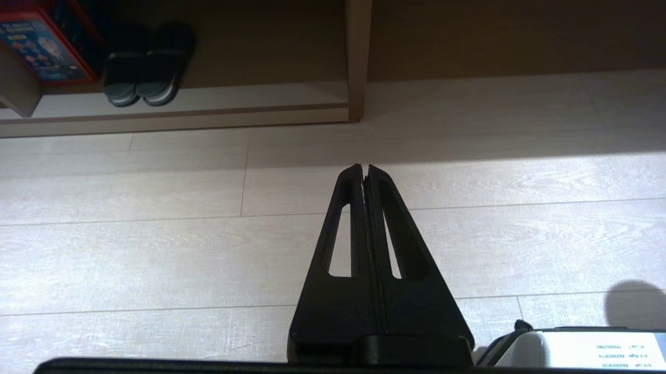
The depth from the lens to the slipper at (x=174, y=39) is 88.7cm.
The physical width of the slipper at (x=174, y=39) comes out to 10.2cm.
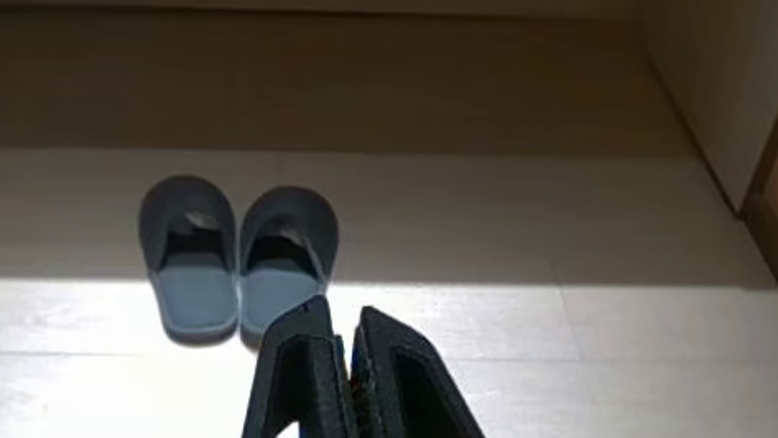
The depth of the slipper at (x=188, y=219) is 118.3cm.
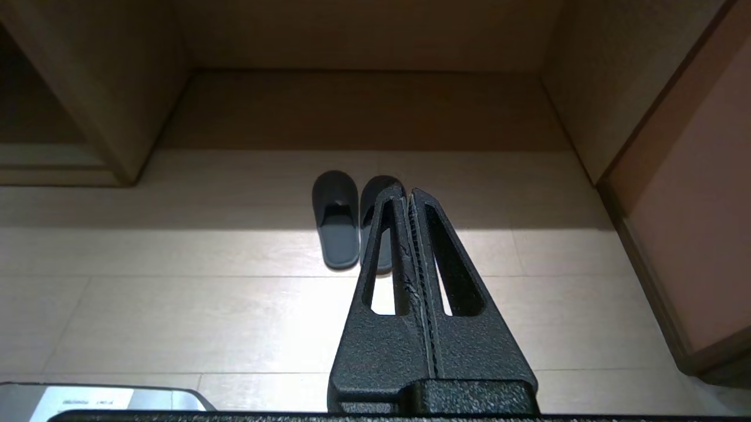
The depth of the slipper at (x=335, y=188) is 90.8cm.
